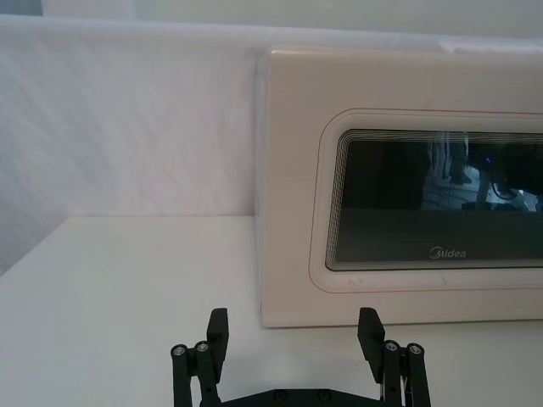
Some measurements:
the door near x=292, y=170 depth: 25.1 centimetres
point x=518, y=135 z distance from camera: 25.9 centimetres
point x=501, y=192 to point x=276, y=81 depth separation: 5.9 centimetres
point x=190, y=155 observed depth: 54.3 centimetres
